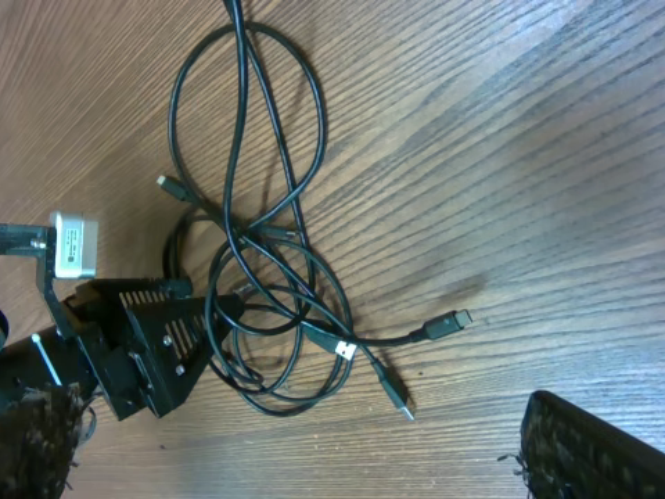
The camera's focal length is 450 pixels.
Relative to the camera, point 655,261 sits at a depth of 9.2 inches.
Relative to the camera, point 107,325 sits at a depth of 11.1 inches.
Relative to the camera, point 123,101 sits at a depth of 14.3 inches.
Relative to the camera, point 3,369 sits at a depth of 9.8 inches.
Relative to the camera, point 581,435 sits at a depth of 3.1 inches.
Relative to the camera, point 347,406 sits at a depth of 13.8 inches.
